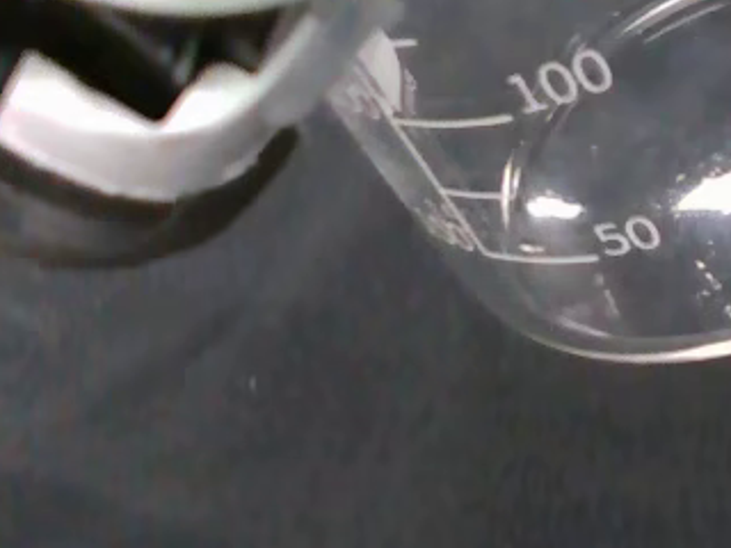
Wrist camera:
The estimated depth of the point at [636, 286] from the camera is 14.6 cm.
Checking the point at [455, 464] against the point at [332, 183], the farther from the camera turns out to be the point at [332, 183].
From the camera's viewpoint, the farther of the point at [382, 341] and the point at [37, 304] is the point at [37, 304].
